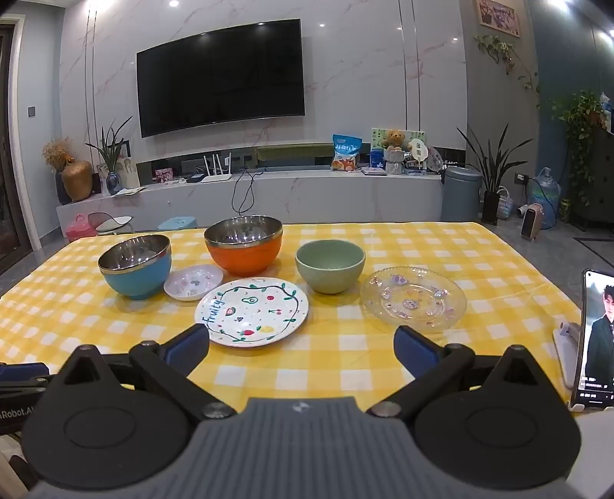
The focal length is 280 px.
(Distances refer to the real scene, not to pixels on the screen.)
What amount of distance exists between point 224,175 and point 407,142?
125.7 centimetres

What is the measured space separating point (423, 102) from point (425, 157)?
399 mm

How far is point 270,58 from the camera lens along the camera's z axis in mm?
1493

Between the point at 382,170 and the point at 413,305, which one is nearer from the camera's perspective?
the point at 413,305

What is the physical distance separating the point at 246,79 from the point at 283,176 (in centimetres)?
70.2

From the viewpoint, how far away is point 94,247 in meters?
0.611

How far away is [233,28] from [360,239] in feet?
5.777

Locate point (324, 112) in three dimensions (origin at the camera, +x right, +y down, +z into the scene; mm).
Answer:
(153, -966, 1729)

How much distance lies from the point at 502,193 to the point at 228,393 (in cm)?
231.5

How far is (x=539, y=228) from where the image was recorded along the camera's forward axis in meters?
1.463

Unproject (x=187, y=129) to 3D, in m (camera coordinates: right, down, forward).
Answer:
(-0.825, -0.932, 1.813)

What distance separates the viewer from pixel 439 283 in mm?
394

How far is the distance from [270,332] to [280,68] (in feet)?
5.762

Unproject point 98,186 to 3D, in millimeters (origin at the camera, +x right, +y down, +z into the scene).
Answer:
(-1780, -633, 2014)

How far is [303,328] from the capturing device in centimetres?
33.9

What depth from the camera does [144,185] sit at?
1943 millimetres

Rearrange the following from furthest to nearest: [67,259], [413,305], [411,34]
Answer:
[411,34]
[67,259]
[413,305]

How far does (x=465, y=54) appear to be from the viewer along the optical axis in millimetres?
1399

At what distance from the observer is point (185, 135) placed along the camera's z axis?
183.9 cm

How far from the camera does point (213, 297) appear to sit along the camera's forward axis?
0.385 metres

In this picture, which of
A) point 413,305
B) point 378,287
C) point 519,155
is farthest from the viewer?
point 519,155

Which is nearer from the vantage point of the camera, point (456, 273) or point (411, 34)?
point (456, 273)

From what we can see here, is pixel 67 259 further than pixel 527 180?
No
